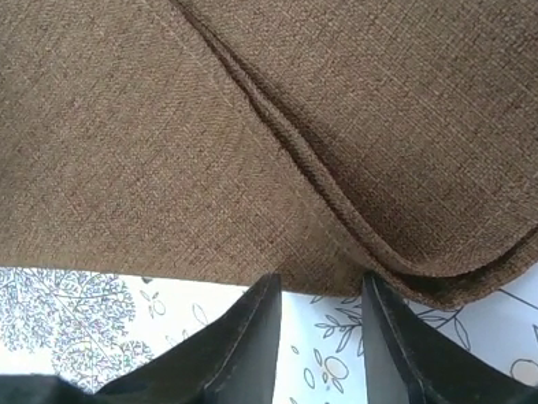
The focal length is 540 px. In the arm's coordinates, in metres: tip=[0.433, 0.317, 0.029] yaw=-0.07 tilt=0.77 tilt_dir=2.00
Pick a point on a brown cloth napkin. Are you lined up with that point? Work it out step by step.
Brown cloth napkin: pixel (222, 81)
Going straight down, the gripper lands at: (327, 280)
Offset right in the picture: about -0.031 m
Offset up in the picture: about 0.056 m
Picture right, in the arm's axes = (cos(yaw), sin(yaw)) = (cos(-0.07), sin(-0.07)) = (0.998, -0.070)
Picture up, in the arm's axes = (-sin(yaw), cos(yaw)) = (0.070, 0.998)
Move = offset right * picture right + offset up * picture up = -0.031 * (0.998, -0.070) + 0.056 * (0.070, 0.998) = (-0.027, 0.058) m
Goal = tip + move = (0.433, 0.317) + (-0.027, 0.058) = (0.406, 0.375) m
Distance to move = sqrt((-0.027)^2 + 0.058^2) = 0.064 m
Lined up (within 0.02 m)? 0.064 >= 0.02, so no
